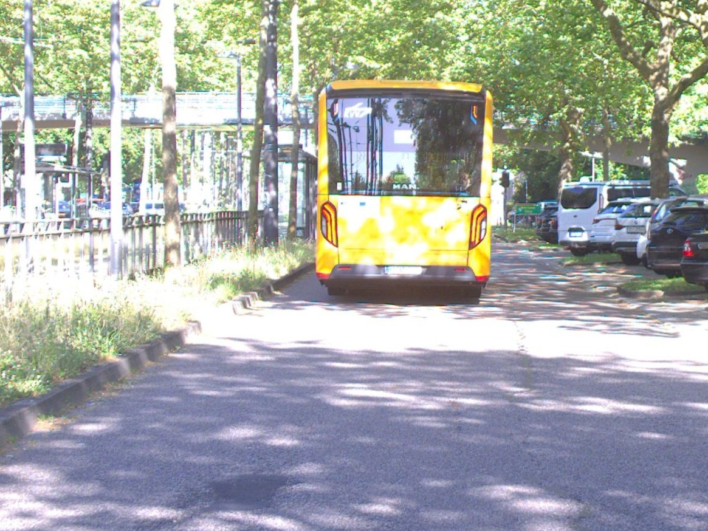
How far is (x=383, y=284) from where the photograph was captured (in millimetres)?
31080

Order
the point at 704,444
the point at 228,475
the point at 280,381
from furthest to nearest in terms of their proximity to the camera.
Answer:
the point at 280,381
the point at 704,444
the point at 228,475

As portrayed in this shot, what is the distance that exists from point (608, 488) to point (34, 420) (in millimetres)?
3872

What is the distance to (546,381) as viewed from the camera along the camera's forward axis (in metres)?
17.4

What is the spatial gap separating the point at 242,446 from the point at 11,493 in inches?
88.6

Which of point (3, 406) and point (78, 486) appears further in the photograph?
point (3, 406)

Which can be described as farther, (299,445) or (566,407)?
(566,407)

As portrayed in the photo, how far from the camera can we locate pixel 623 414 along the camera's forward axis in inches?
581

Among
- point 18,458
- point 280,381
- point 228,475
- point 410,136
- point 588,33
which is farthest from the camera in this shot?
point 588,33

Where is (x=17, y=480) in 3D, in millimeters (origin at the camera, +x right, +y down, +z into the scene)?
(-1757, 1115, 10990)

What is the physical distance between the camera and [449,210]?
96.5 feet

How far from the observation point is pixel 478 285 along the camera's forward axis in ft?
106

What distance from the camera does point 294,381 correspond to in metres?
17.1

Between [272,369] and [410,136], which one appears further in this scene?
[410,136]

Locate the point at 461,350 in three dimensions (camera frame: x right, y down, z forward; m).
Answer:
(1.07, 0.84, 20.71)

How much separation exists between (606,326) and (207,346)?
20.6 feet

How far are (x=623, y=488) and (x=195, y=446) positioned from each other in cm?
284

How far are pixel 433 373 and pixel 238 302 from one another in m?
8.68

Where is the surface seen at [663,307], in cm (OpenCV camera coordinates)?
(437, 59, 2926)

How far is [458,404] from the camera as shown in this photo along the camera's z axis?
15.3 meters

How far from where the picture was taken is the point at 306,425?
45.5 ft

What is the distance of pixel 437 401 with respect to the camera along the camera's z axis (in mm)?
15538

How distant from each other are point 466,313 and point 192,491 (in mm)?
16286
